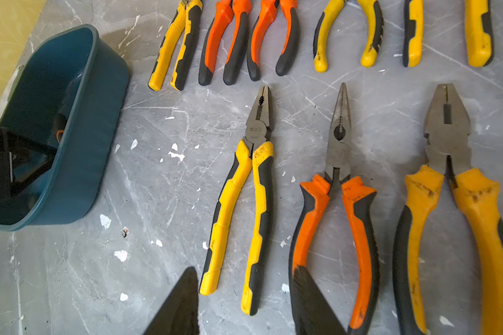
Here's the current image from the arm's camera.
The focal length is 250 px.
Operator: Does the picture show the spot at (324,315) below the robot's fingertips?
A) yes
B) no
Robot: A)
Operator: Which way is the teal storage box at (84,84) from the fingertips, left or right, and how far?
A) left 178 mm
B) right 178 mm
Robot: A)
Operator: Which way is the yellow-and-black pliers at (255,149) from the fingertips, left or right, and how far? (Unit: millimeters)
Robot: Right 13 mm
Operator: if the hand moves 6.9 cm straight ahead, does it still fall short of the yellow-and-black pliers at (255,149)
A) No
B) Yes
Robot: B)
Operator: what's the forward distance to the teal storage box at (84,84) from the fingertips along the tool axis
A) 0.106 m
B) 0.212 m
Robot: B)
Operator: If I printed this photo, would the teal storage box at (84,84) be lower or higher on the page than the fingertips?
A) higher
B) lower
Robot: A)
